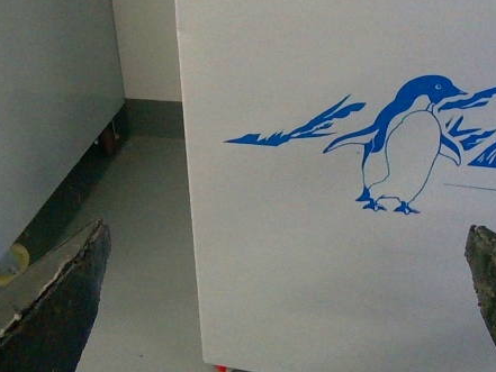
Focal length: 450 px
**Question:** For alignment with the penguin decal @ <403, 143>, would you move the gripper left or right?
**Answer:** Looks like right.

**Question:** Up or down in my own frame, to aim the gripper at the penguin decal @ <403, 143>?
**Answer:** Shift down.

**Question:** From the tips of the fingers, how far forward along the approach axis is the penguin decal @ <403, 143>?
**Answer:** 230 mm ahead.

